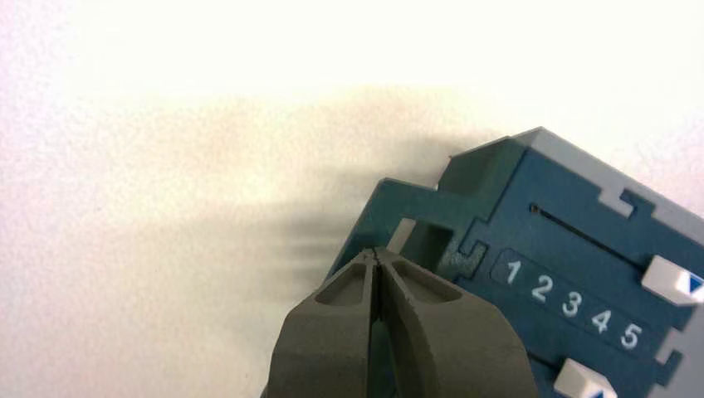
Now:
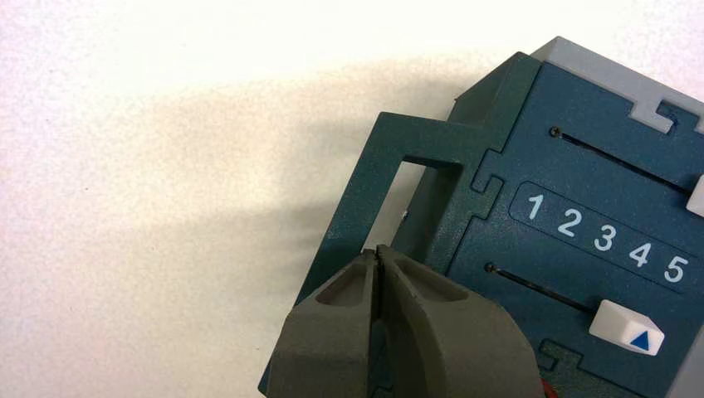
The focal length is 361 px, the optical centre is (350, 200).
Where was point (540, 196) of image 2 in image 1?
[518, 263]
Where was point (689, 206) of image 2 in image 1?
[644, 282]
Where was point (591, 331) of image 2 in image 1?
[556, 386]
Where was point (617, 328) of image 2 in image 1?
[578, 386]
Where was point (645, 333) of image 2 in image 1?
[601, 393]
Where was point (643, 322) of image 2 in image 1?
[601, 382]
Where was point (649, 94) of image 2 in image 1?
[614, 182]
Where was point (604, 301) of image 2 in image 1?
[568, 359]
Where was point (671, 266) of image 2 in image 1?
[627, 332]
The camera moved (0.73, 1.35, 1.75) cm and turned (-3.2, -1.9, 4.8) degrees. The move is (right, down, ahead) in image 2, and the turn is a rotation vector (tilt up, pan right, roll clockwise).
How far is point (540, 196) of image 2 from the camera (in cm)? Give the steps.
Match in image 1: (518, 263)
Lens distortion: small
With the camera's turn undone = (518, 263) rotated by (3.2, 1.9, -4.8) degrees = (535, 228)
Shift in y = 228 - 196 = 32 px
Pixels from centre = 228 - 200 = 28 px
Depth = (focal length * move down - pixels from centre * move ahead) / shift = (361 * 1.35 - 28 * 1.75) / 32 = (487.35 - 49) / 32 = 438.35 / 32 = 13.7 cm
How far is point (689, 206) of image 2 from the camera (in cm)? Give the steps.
Match in image 1: (644, 282)
Lens distortion: small
With the camera's turn undone = (644, 282) rotated by (3.2, 1.9, -4.8) degrees = (667, 237)
Shift in y = 237 - 206 = 31 px
Pixels from centre = 237 - 200 = 37 px
Depth = (focal length * move down - pixels from centre * move ahead) / shift = (361 * 1.35 - 37 * 1.75) / 31 = (487.35 - 64.75) / 31 = 422.6 / 31 = 13.6 cm
